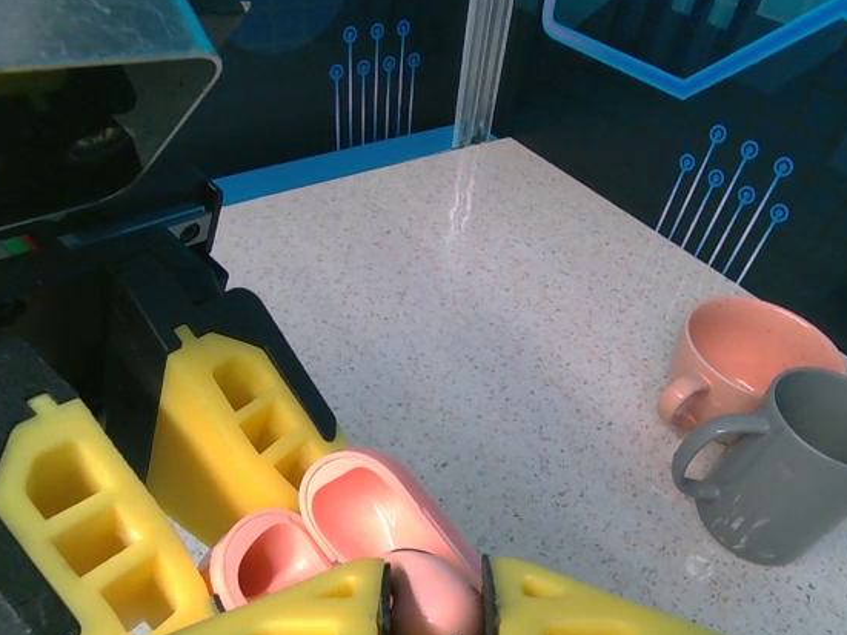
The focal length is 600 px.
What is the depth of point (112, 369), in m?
0.135
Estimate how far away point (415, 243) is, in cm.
63.0
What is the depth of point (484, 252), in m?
0.631
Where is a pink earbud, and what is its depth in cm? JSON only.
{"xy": [437, 614], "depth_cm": 8.2}
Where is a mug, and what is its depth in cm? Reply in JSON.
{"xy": [841, 429], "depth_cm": 36.7}
